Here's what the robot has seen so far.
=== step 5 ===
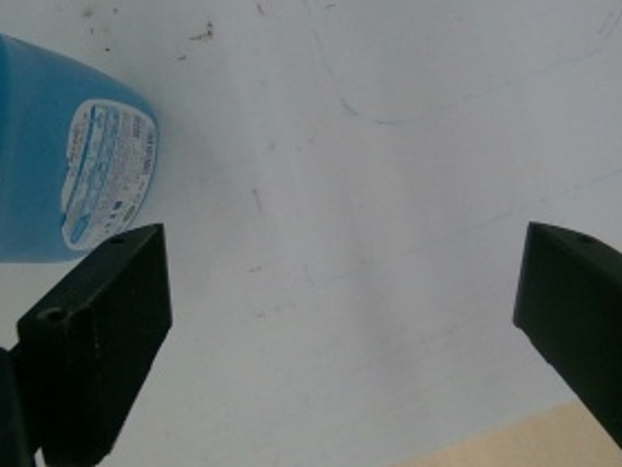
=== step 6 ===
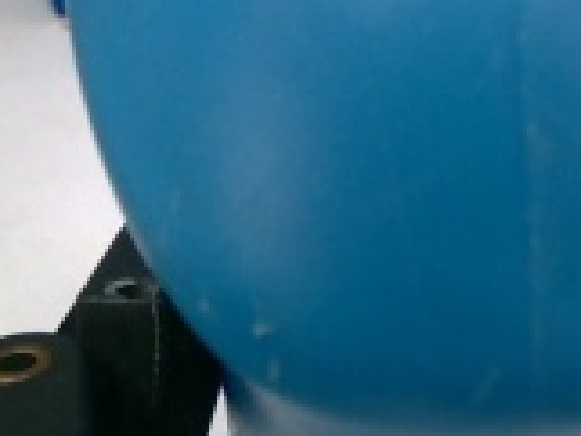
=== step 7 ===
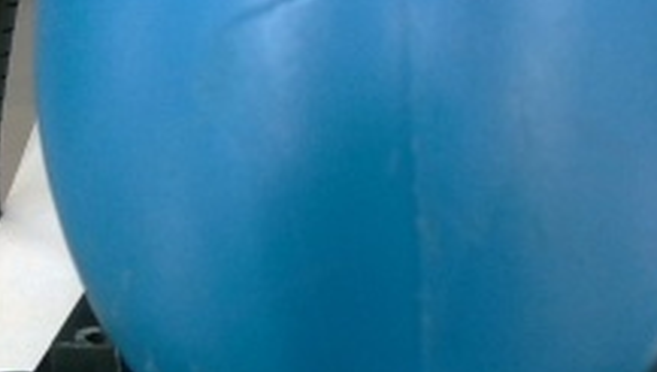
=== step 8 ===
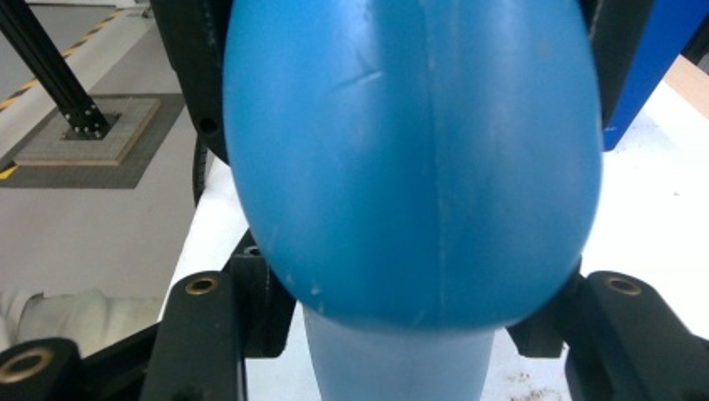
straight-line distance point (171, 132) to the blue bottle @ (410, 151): 170.1 cm
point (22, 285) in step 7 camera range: 28.5 cm
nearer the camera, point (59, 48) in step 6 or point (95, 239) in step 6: point (95, 239) in step 6
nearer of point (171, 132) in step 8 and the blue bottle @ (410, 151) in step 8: the blue bottle @ (410, 151) in step 8
